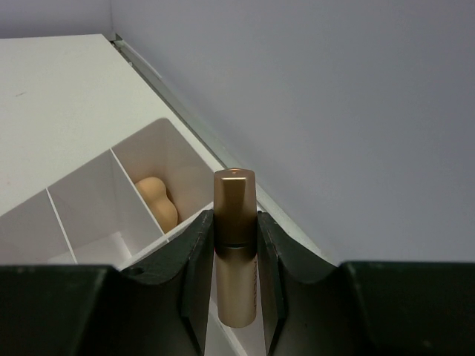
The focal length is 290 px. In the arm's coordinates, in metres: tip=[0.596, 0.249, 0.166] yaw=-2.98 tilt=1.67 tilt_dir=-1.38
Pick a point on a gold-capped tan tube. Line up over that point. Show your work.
Gold-capped tan tube: at (234, 183)
Spot straight below the gripper: (234, 217)
Gap right in the picture ≈ -0.006 m
Gap up in the picture ≈ -0.003 m
Picture right, in the arm's axes = (cos(yaw), sin(yaw)) = (cos(-2.98), sin(-2.98)) = (-0.987, -0.161)
Picture up, in the arm's axes = (-sin(yaw), cos(yaw)) = (0.161, -0.987)
Move = gap right × picture right + gap up × picture up = -0.006 × (-0.987, -0.161) + (-0.003) × (0.161, -0.987) = (0.005, 0.004) m
Target = tip + move = (0.596, 0.249) + (0.005, 0.004) = (0.601, 0.253) m
Distance to move = √(0.005² + 0.004²) = 0.006 m
Already lined up (within 0.02 m)? 0.006 < 0.02, so yes
